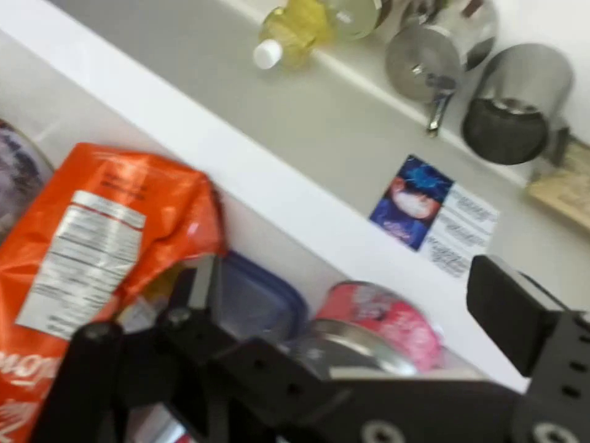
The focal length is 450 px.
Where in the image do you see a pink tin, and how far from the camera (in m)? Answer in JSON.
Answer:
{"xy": [380, 320], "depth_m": 0.216}

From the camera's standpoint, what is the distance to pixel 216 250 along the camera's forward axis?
0.250m

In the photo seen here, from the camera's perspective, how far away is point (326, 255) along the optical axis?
24.3 cm

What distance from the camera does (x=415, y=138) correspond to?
61.2cm

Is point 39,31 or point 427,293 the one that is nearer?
point 427,293

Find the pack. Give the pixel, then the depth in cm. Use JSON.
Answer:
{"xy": [85, 264], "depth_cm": 23.1}

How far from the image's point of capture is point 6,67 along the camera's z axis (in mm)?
294

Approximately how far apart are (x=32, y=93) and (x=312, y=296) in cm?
23.5

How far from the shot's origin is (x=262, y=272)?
0.279m

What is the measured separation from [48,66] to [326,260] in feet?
0.667

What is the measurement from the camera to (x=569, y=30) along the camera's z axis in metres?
0.569

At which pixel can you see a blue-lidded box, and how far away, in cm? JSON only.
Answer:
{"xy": [257, 296], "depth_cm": 27.5}

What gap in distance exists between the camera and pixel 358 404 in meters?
0.080

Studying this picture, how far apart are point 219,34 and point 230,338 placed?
60.6 centimetres

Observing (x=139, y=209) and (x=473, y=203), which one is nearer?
(x=139, y=209)

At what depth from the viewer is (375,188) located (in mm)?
557

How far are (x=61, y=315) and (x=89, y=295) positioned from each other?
0.057ft

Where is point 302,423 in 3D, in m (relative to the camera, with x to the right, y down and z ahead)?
(0.001, 0.034, 0.077)

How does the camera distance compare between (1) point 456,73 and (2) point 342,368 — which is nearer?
(2) point 342,368

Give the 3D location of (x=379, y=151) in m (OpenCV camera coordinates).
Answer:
(0.107, -0.089, 0.587)

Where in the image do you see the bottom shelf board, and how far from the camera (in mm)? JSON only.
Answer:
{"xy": [244, 178], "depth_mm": 253}
